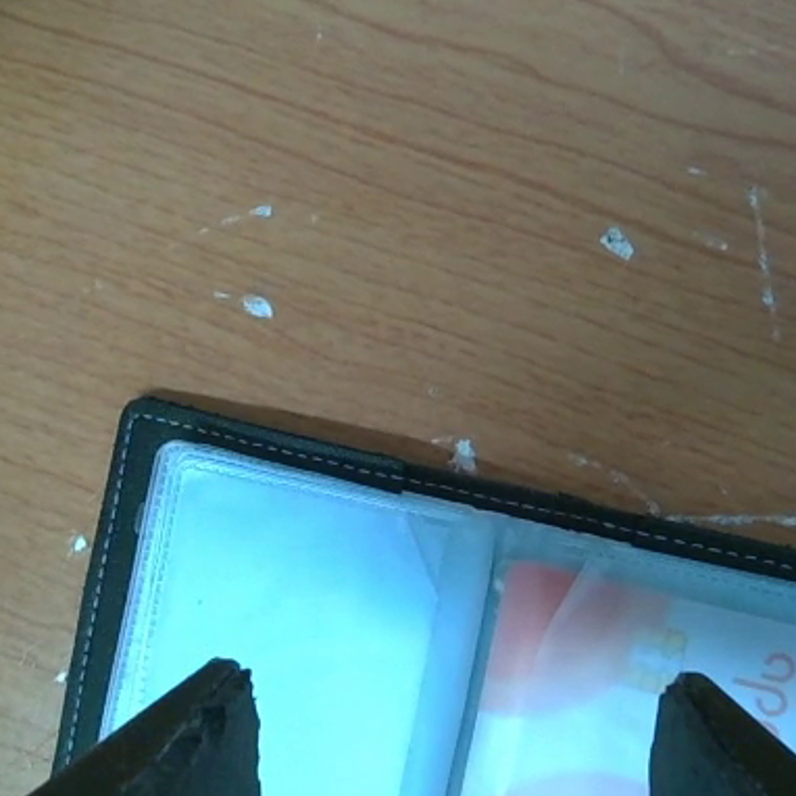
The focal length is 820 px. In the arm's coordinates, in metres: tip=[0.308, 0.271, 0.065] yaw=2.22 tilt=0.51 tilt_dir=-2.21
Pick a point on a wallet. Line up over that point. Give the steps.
Wallet: at (463, 644)
Spot straight below the gripper: (505, 616)
Gap right in the image ≈ -0.007 m
Gap up in the image ≈ -0.005 m
Image right, in the arm's axes = (cos(yaw), sin(yaw)) = (cos(2.22), sin(2.22)) = (-0.605, 0.797)
Image up, in the arm's axes = (-sin(yaw), cos(yaw)) = (-0.797, -0.605)
Move = gap right × image right + gap up × image up = -0.007 × (-0.605, 0.797) + (-0.005) × (-0.797, -0.605) = (0.008, -0.003) m
Target = tip + move = (0.308, 0.271) + (0.008, -0.003) = (0.316, 0.268) m
Length of the move = √(0.008² + (-0.003)²) = 0.009 m
Lined up already (within 0.02 m)? 0.009 < 0.02, so yes
